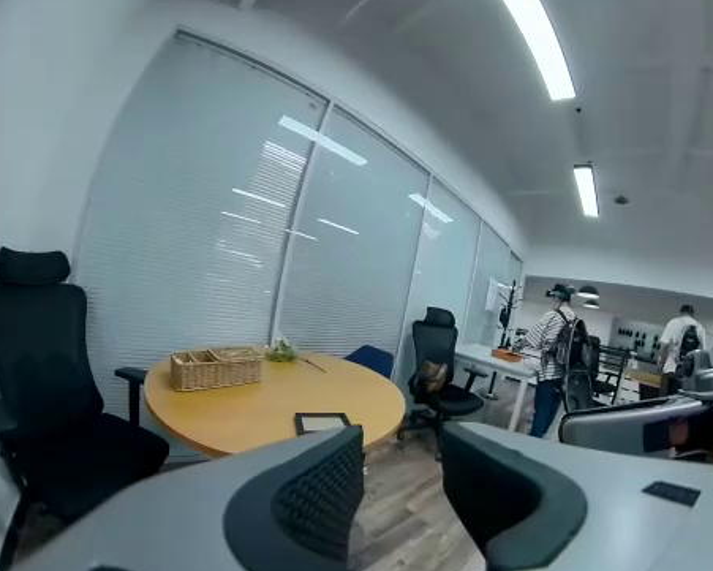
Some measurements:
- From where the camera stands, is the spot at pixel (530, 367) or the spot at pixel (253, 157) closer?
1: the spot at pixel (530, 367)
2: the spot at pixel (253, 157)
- 2
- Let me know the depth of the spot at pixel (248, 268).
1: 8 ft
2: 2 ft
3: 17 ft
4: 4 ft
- 4
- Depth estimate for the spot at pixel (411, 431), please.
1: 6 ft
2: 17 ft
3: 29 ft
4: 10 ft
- 1
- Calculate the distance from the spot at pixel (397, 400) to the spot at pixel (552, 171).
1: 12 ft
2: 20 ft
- 1
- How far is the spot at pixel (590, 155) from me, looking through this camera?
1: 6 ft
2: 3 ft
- 1
